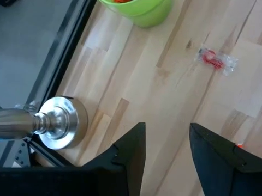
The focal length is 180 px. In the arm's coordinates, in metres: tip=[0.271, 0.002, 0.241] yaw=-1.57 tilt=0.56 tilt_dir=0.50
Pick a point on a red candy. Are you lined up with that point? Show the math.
Red candy: at (215, 58)
Spot straight below the gripper: (195, 126)
Offset right in the image ≈ 0.044 m
Offset up in the image ≈ 0.131 m
Image right, in the arm's axes = (cos(yaw), sin(yaw)) = (cos(-1.57), sin(-1.57)) = (0.001, -1.000)
Image up, in the arm's axes = (-sin(yaw), cos(yaw)) = (1.000, 0.001)
Move = offset right × image right + offset up × image up = 0.044 × (0.001, -1.000) + 0.131 × (1.000, 0.001) = (0.131, -0.044) m
New position = tip + move = (0.271, 0.002) + (0.131, -0.044) = (0.402, -0.042) m
Distance to move = √(0.131² + (-0.044)²) = 0.138 m
Lined up (within 0.02 m)? 0.138 ≥ 0.02, so no
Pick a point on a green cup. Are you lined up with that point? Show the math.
Green cup: at (140, 8)
Spot straight below the gripper: (195, 126)
Offset right in the image ≈ -0.080 m
Offset up in the image ≈ 0.203 m
Image right, in the arm's axes = (cos(yaw), sin(yaw)) = (cos(-1.57), sin(-1.57)) = (0.001, -1.000)
Image up, in the arm's axes = (-sin(yaw), cos(yaw)) = (1.000, 0.001)
Move = offset right × image right + offset up × image up = -0.080 × (0.001, -1.000) + 0.203 × (1.000, 0.001) = (0.203, 0.080) m
New position = tip + move = (0.271, 0.002) + (0.203, 0.080) = (0.474, 0.082) m
Distance to move = √(0.203² + 0.080²) = 0.218 m
Lined up (within 0.02 m)? 0.218 ≥ 0.02, so no
